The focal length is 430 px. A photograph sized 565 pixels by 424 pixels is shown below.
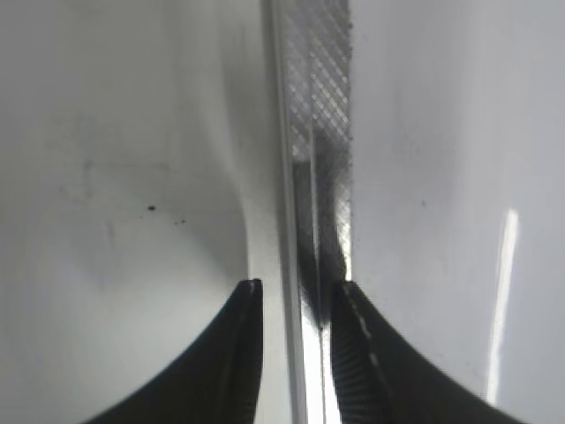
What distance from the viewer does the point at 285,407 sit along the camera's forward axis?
0.153 m

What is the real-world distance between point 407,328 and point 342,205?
50mm

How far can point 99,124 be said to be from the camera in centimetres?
11.4

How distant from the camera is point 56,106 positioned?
0.364 feet

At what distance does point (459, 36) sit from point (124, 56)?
0.088 m

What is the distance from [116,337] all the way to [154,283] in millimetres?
22

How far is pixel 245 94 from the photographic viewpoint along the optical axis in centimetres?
11.7

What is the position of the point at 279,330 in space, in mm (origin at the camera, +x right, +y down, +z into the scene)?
(-1, 44, 142)

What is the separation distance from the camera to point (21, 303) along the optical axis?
0.126 m

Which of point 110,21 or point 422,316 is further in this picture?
point 422,316

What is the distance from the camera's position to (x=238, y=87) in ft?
0.381

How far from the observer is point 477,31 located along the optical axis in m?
0.118

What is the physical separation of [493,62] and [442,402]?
0.094 metres

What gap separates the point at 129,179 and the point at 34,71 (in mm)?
34

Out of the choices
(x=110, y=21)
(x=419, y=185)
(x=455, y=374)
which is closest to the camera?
(x=110, y=21)

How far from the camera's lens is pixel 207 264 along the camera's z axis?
13.1 cm

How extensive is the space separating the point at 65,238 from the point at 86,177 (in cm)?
1.9

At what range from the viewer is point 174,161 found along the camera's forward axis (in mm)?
120

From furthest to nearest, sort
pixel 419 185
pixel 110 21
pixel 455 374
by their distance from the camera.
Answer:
1. pixel 455 374
2. pixel 419 185
3. pixel 110 21

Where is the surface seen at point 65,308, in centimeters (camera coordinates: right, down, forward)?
(-6.4, 3.3, 12.8)

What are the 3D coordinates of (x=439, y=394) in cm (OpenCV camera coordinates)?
(2.4, 3.1, 6.9)

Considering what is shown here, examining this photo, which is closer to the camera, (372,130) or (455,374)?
(372,130)

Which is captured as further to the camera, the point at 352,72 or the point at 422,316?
the point at 422,316
